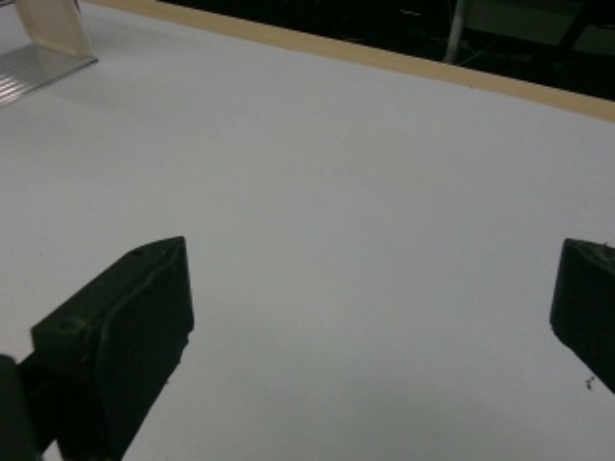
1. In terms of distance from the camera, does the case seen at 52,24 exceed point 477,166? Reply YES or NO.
YES.
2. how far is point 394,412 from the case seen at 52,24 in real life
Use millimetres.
Close to 485 mm.
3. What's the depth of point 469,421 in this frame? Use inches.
It's about 7 in away.
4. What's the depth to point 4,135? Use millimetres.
It's roughly 345 mm from the lens.
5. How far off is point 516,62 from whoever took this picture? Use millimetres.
Close to 1827 mm.
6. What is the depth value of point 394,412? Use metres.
It's 0.18 m away.
